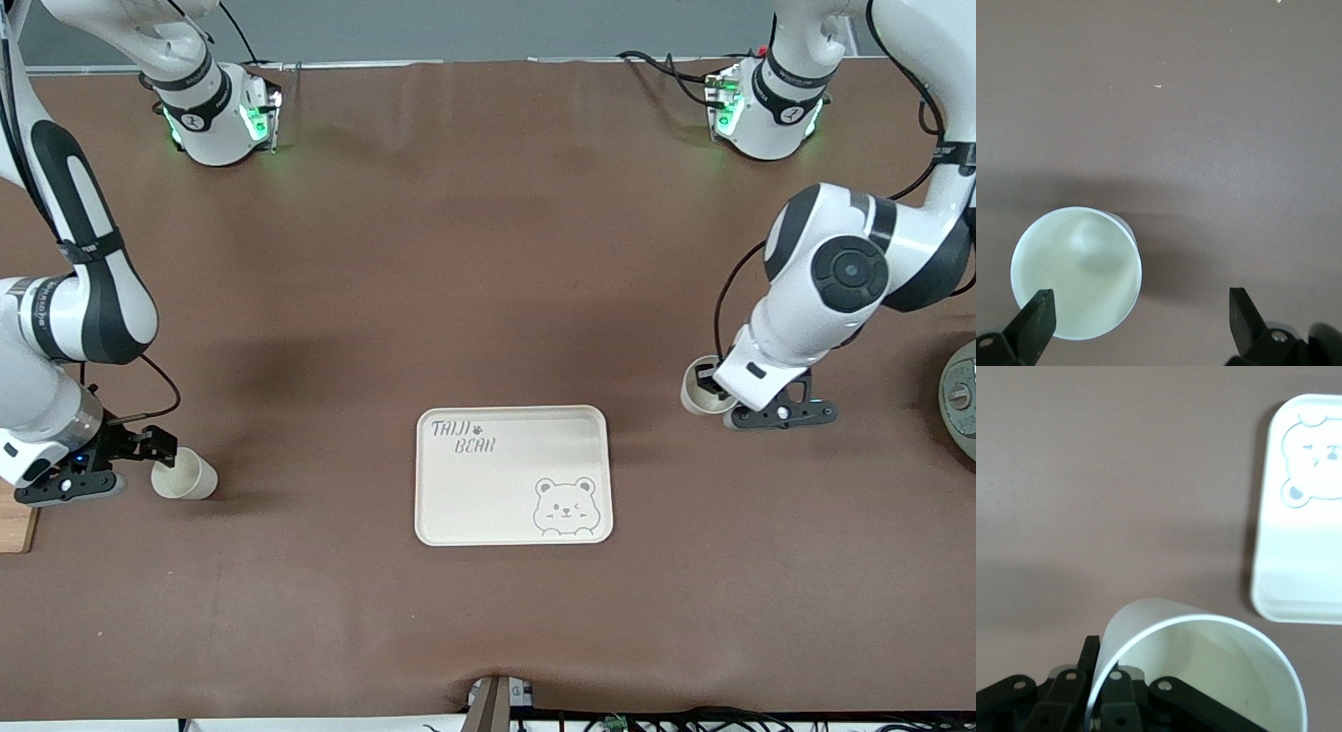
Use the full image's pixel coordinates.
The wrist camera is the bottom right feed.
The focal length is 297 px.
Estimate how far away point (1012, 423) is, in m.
0.29
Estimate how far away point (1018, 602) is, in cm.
31.6
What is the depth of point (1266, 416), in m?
0.29
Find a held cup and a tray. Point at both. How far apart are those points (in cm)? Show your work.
Held cup: at (1209, 672), depth ≈ 16.9 cm
Tray: at (1301, 580), depth ≈ 30.6 cm
Difference across the image ≈ 14.4 cm
Depth difference = 30.6 − 16.9 = 13.7 cm
Straight-line distance = √(difference across the image² + depth difference²) = √(14.4² + 13.7²) = 19.9 cm
